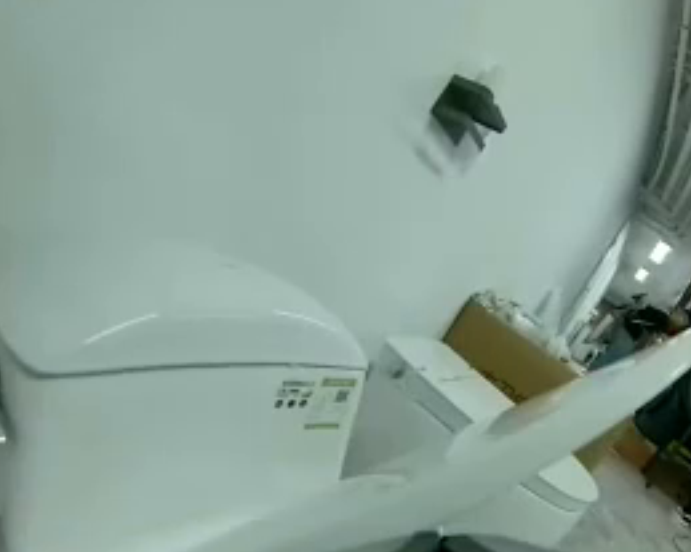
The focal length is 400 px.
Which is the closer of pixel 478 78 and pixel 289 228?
pixel 289 228

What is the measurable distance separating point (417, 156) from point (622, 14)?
3.800 ft

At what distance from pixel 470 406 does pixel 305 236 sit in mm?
565

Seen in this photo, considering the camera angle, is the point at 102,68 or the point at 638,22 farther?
the point at 638,22

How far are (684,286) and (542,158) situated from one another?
451.5 centimetres

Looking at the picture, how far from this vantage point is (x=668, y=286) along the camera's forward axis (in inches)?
165.04

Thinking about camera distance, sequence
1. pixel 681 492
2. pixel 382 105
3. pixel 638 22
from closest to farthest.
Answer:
pixel 382 105 < pixel 638 22 < pixel 681 492

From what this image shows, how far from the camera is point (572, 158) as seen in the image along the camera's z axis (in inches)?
64.25

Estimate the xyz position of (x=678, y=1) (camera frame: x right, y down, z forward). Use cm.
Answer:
(162.9, -156.1, 150.5)

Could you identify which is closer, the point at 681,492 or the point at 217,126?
the point at 217,126

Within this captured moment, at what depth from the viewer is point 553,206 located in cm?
180.8

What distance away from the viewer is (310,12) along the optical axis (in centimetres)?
55.3

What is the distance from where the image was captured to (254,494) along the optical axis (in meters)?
0.414

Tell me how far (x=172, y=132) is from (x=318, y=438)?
1.417ft

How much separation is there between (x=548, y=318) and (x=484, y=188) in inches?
82.15

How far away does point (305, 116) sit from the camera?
65.3 centimetres

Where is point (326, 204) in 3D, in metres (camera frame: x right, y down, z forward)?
(-0.037, -0.139, 0.794)

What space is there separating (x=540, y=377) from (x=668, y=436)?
281.7 cm

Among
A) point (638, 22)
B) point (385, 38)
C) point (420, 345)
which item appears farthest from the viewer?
point (638, 22)

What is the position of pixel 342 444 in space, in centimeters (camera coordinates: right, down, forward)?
(-0.9, 21.4, 49.2)

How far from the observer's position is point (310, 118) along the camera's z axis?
66.3 centimetres

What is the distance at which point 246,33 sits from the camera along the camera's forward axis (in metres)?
0.514

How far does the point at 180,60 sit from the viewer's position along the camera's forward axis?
0.480 metres
